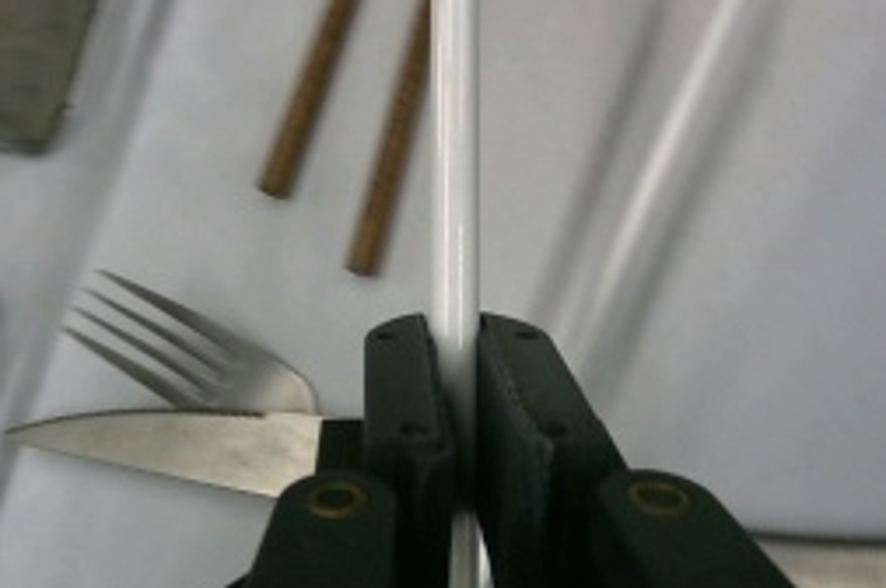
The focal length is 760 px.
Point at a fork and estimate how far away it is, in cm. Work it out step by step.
Position in the image: (204, 369)
Edges: (171, 403), (216, 324)
Size in pixels = sqrt((216 - 171)^2 + (403 - 324)^2) = 91 px
Physical size: about 2.3 cm
Distance from the camera = focal length * physical size / size in pixels = 760 * 2.3 / 91 = 19.2 cm
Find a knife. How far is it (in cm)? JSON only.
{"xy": [246, 453], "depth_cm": 18.2}
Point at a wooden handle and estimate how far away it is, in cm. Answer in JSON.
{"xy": [299, 124], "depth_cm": 20.1}
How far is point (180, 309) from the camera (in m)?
0.201
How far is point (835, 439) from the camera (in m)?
0.163
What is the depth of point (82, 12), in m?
0.217
